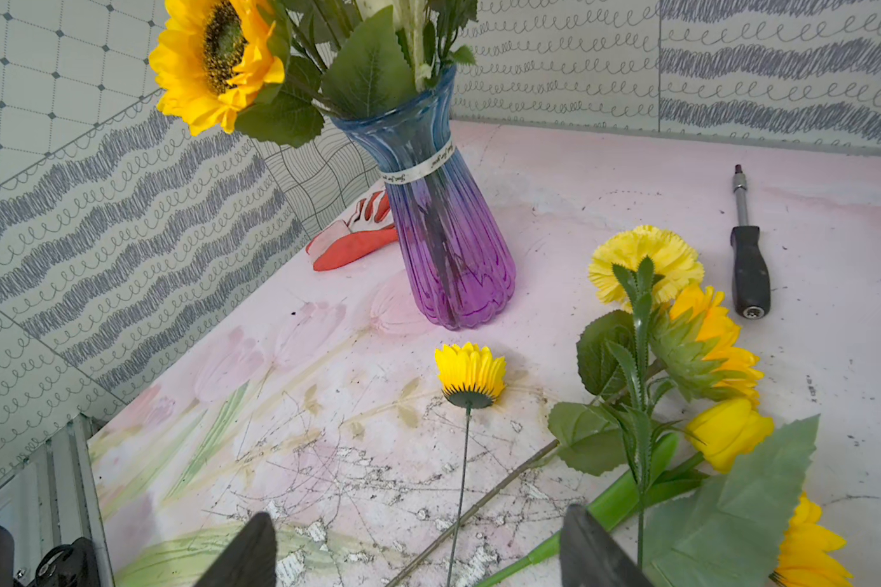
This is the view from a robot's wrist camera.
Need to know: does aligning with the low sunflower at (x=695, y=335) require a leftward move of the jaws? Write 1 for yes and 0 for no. 0
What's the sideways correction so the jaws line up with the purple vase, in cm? right: 3.3
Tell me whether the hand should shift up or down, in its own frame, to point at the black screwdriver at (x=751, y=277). down
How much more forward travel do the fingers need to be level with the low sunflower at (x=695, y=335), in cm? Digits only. 17.3
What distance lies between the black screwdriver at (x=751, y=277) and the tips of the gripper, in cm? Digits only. 35.4
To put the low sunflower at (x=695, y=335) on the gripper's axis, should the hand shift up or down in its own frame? down
